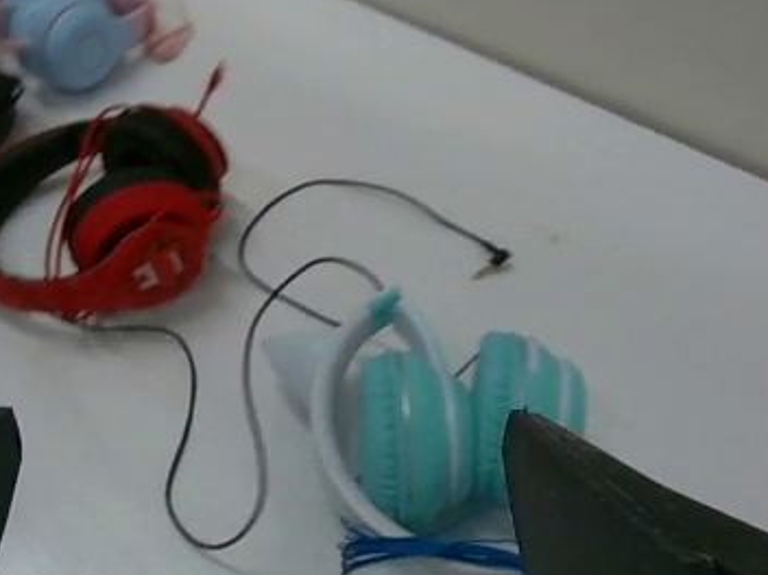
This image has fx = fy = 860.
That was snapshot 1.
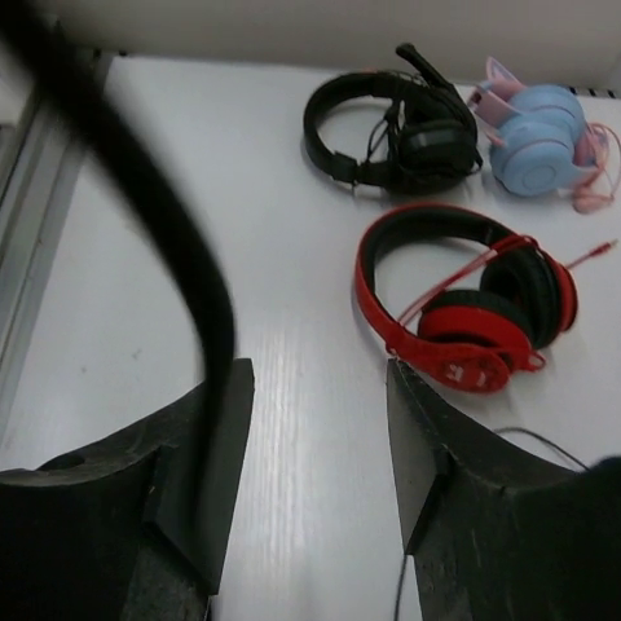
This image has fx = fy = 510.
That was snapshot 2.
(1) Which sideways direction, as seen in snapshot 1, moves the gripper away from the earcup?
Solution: right
